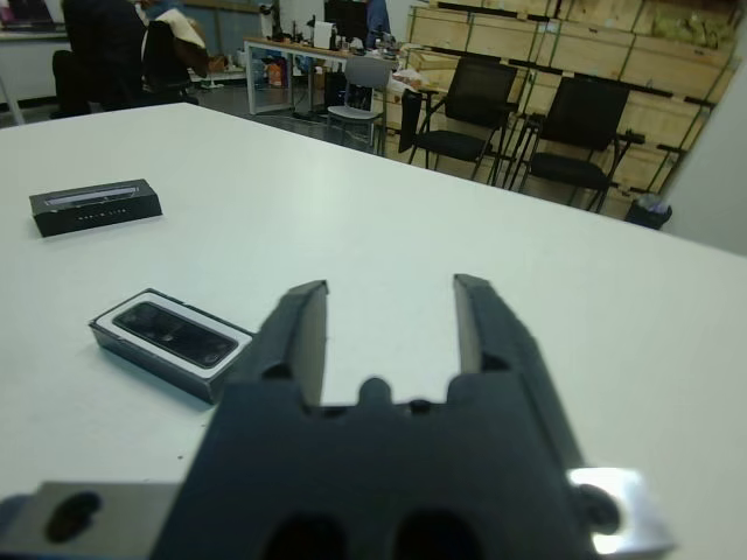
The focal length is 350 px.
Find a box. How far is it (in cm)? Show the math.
Position in the image: (188, 347)
Opposite edges: (150, 371), (185, 304)
Size in pixels = sqrt((185 - 150)**2 + (371 - 304)**2) = 76 px
True size ~ 5.3 cm
Depth = focal length * true size / size in pixels = 350 * 5.3 / 76 = 24.4 cm
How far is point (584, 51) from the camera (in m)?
2.202
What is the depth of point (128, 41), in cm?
165.1
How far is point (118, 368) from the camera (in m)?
0.230
